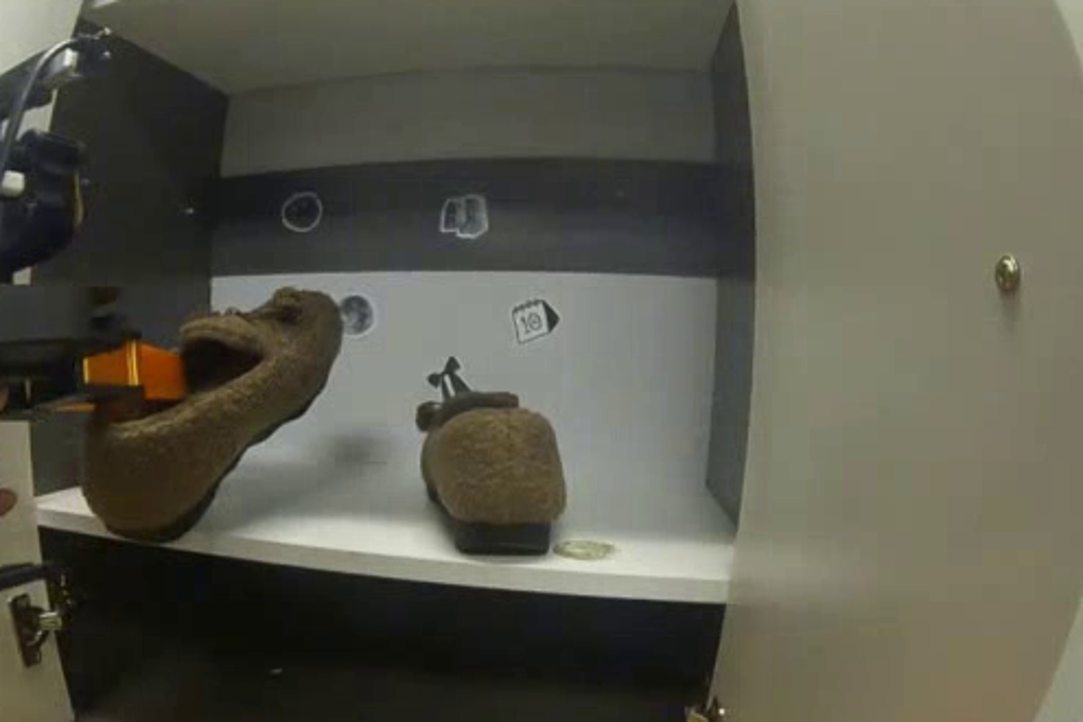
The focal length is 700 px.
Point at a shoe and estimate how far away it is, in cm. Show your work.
Position in the image: (491, 462)
Endpoints: (423, 464), (556, 450)
Size in pixels = sqrt((556 - 423)^2 + (464 - 450)^2) = 134 px
Real size: about 7.8 cm
Depth = focal length * real size / size in pixels = 700 * 7.8 / 134 = 40.7 cm
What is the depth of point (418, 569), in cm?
39.2
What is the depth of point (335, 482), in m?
0.582
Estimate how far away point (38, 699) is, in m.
0.422
